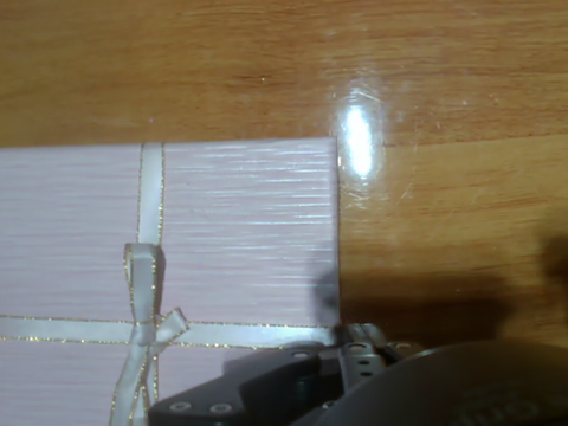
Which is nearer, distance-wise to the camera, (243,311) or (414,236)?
(243,311)

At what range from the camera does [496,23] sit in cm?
28.1

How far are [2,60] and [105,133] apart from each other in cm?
7.7

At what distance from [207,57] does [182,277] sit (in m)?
0.136

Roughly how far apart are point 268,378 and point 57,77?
0.838 feet

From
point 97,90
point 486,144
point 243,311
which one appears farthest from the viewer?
point 97,90

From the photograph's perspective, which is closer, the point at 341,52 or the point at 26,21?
the point at 341,52

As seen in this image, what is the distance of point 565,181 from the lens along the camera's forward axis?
0.912 feet

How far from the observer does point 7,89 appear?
313mm

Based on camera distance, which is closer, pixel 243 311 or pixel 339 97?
pixel 243 311

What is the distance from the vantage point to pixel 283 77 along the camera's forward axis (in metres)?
0.294

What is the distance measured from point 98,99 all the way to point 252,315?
0.545ft

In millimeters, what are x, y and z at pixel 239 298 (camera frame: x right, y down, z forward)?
(-19, 36, 223)

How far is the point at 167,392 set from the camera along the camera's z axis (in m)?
0.226

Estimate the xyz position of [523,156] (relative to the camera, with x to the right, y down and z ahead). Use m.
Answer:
(0.123, -0.029, 0.280)

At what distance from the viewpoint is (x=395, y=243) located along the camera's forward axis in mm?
288

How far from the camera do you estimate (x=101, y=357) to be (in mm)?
227

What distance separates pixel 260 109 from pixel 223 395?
0.208 m

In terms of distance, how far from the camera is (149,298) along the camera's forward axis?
0.738 feet

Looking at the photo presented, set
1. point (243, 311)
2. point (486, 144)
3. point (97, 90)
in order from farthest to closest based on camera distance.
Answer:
point (97, 90), point (486, 144), point (243, 311)

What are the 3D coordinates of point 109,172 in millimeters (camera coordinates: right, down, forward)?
(-75, -17, 227)

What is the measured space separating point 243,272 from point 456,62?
161 mm

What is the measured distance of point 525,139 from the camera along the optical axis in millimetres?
280
